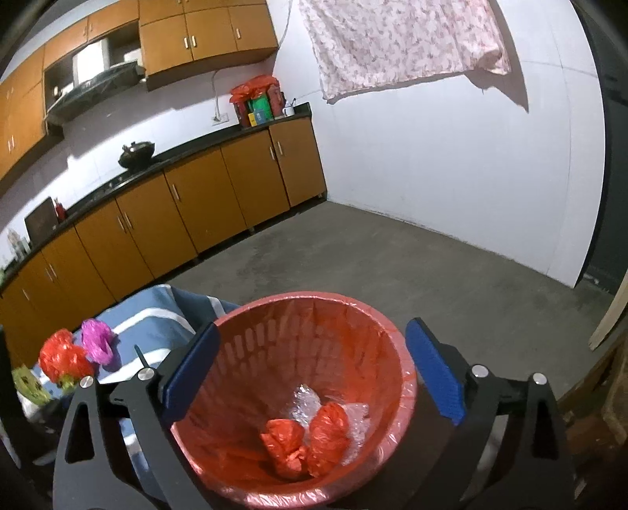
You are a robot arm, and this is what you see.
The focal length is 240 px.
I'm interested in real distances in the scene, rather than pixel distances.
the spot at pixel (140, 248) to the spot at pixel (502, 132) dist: 2.112 m
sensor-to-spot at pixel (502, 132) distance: 0.679 m
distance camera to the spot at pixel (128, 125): 1.331 m
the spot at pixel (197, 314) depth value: 0.548 m
